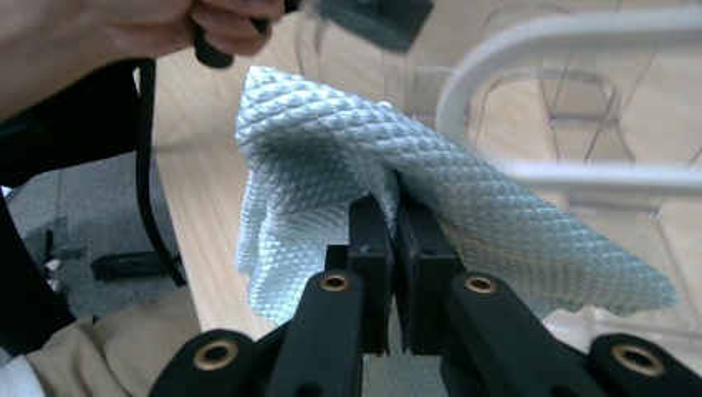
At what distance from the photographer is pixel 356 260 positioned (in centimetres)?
7.4

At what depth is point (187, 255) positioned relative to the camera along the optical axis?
0.21 meters

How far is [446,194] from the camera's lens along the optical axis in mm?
89

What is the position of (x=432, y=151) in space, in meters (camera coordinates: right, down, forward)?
(0.019, -0.011, 0.084)

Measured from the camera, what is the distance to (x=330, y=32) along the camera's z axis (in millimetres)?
414

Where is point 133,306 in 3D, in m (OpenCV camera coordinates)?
(-0.199, 0.100, 0.327)

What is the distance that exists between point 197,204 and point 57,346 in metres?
0.17

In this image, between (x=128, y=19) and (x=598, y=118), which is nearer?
(x=128, y=19)

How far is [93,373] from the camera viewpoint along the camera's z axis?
9.92 inches

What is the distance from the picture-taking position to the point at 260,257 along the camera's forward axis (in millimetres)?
115

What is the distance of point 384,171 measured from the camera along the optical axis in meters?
0.09

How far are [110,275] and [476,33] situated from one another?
107.8 cm

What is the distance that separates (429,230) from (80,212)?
4.843ft

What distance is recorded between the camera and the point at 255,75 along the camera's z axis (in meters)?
0.08

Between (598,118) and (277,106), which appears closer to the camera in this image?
(277,106)

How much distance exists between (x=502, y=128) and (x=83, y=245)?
1.28m

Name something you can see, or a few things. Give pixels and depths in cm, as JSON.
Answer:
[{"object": "pale blue waffle-weave cloth", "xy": [348, 166], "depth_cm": 9.5}]

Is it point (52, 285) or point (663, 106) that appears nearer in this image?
point (663, 106)
